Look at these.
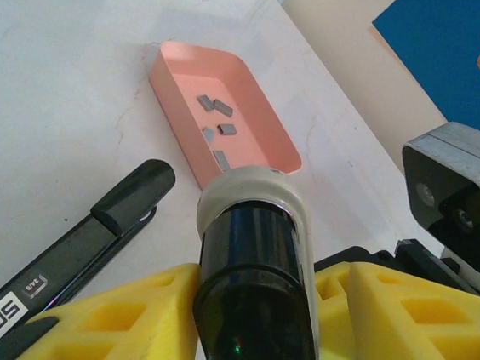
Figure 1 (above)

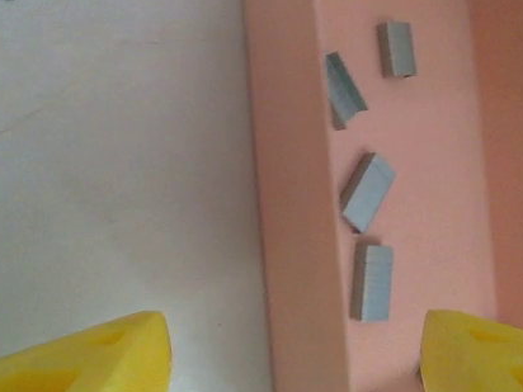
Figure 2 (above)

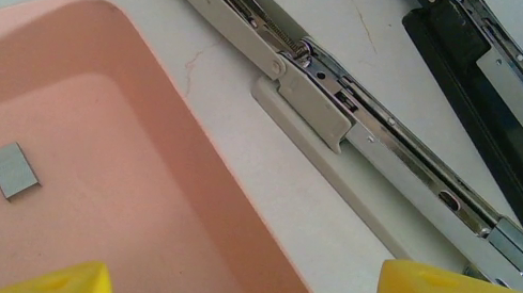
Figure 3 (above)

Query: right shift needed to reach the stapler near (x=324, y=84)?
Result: yes
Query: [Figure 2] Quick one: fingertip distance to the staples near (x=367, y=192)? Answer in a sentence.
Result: Measured at the fingertips, my distance to the staples near (x=367, y=192) is 0.083 m.
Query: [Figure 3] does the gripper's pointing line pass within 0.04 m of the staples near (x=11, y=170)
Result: no
